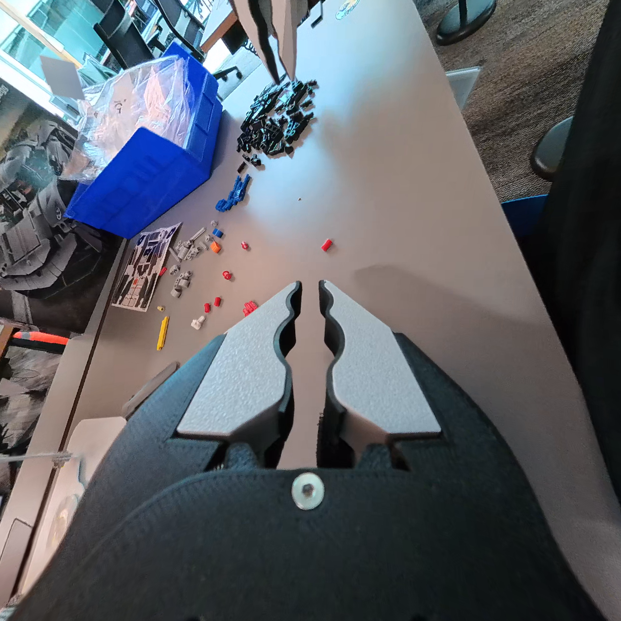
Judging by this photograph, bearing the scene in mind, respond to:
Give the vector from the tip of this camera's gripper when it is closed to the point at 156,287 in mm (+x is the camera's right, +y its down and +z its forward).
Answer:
(-232, -19, 240)

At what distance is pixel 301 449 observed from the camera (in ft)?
0.569

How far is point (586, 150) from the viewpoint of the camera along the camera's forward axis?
0.432 ft

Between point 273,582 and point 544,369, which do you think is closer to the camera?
point 273,582

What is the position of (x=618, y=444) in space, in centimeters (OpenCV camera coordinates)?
(11.5, 5.0, 9.7)

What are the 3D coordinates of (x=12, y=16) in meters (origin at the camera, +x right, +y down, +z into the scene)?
(-4.376, -4.315, 3.822)

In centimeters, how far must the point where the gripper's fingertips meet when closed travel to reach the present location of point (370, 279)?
5.6

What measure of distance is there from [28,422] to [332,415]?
4490 mm

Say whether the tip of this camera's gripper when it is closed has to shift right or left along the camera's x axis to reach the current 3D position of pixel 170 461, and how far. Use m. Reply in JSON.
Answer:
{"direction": "left", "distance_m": 0.031}

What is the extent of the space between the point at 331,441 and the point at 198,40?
143.64 inches

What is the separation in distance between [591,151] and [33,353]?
572.3cm

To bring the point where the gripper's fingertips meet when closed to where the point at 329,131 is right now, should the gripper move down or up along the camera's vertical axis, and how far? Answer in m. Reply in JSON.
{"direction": "up", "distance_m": 0.173}

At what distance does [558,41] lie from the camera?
3.129 feet

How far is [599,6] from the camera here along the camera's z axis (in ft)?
3.000

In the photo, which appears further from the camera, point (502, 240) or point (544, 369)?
point (502, 240)

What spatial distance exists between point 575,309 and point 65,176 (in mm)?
679

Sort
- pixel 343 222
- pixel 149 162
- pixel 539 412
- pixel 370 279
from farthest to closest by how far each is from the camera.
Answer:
pixel 149 162, pixel 343 222, pixel 370 279, pixel 539 412

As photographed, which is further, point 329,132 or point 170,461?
point 329,132

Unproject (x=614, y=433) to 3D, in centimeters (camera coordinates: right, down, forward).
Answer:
(11.5, 4.7, 9.8)

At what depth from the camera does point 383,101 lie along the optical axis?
241mm

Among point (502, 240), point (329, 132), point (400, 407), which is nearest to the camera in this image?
point (400, 407)

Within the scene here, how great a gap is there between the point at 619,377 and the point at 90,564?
16.4 cm

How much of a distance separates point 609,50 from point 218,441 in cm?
24.0

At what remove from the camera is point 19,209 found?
44.6cm

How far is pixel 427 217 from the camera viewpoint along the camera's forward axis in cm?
17.8

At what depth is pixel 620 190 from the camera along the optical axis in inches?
4.41

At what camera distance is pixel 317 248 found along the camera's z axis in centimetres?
22.7
